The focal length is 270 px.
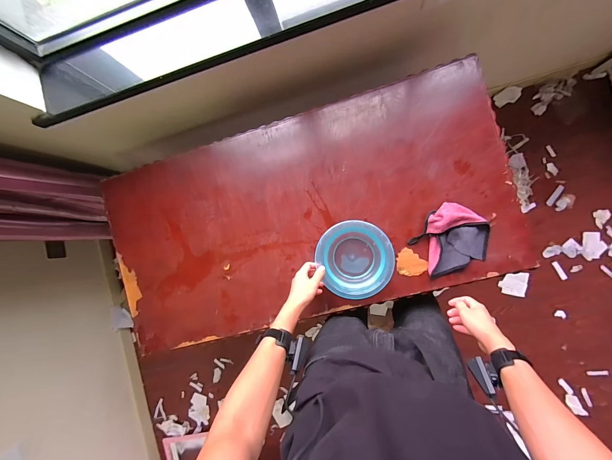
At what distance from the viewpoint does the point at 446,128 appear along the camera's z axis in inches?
29.01

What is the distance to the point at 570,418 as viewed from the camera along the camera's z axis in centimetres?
36.5

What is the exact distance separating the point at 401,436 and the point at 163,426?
78.84 inches

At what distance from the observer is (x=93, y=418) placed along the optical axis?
4.785ft

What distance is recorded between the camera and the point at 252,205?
81.4 centimetres

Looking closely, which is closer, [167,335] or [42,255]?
[167,335]

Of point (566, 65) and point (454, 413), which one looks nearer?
point (454, 413)

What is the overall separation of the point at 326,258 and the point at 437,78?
569 mm

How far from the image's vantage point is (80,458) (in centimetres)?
135.8

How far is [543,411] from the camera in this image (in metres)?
0.387

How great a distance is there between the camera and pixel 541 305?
1.373m

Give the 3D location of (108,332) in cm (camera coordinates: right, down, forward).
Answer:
(-117.9, 61.1, 162.3)

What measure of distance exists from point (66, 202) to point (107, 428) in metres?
1.324

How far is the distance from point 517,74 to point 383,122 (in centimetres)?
110.4

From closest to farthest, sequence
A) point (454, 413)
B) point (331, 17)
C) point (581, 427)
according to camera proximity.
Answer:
point (454, 413) < point (581, 427) < point (331, 17)

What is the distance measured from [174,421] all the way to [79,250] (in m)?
1.177

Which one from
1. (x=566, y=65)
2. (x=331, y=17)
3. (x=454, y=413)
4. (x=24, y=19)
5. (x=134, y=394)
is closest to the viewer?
(x=454, y=413)

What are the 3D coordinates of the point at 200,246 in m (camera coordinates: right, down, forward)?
(-0.326, 0.050, 0.842)

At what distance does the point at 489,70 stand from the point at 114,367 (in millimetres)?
2624

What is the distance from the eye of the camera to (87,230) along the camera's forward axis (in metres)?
1.150

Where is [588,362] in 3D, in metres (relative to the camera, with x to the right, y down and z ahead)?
(1.383, 0.650, 1.334)

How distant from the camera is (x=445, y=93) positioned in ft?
2.399
